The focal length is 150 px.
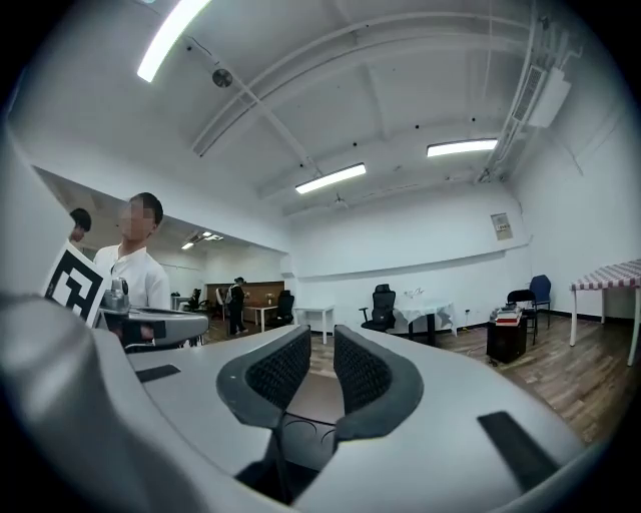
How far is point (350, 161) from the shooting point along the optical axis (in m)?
2.785

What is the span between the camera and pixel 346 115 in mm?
1868

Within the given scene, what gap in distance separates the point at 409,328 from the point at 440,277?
1.280 metres

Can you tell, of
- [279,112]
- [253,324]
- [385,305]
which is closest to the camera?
[279,112]

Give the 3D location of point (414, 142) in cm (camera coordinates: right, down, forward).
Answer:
(167.3, -202.4, 219.6)

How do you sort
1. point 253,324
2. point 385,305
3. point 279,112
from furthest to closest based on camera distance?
1. point 253,324
2. point 385,305
3. point 279,112

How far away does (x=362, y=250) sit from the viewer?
356.4 centimetres

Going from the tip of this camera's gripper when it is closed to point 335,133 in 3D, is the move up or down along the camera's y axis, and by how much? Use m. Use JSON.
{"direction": "up", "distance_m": 2.065}

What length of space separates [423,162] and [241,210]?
396.0cm

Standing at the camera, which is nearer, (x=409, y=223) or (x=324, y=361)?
(x=324, y=361)

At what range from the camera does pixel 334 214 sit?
13.276 ft

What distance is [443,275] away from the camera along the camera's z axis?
8.906 ft

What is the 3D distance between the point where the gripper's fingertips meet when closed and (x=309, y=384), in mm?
668

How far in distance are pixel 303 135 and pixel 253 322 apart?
546.6 cm

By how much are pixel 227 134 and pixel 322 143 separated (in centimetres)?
162.2

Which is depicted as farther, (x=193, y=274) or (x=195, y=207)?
(x=193, y=274)

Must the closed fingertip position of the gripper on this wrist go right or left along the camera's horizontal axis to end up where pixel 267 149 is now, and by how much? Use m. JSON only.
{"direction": "left", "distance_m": 1.006}

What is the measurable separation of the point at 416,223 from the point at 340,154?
2.194m

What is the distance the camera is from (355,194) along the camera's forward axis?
3.531 m

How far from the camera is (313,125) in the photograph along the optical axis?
2041 mm

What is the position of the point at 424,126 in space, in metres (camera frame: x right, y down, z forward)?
(1.708, -2.133, 1.851)

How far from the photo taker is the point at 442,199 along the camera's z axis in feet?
9.374

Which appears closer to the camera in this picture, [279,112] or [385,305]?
[279,112]

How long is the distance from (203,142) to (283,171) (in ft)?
5.460

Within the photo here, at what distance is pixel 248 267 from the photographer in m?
5.239

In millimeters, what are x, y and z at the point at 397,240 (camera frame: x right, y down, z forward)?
(1667, -272, 3230)

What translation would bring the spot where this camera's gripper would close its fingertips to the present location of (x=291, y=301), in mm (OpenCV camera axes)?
(-809, 1218, 3788)
